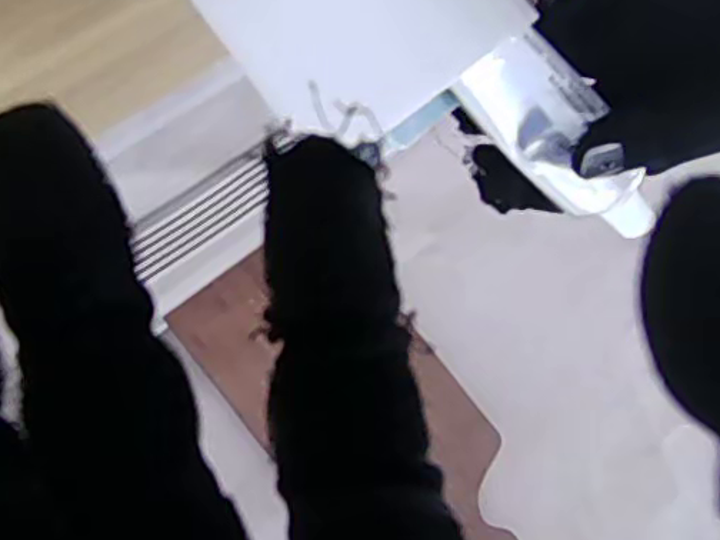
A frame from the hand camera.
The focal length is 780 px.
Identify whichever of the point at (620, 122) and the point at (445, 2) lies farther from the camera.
the point at (620, 122)
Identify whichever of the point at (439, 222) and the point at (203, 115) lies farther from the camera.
the point at (439, 222)
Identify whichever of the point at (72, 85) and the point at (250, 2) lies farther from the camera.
the point at (72, 85)
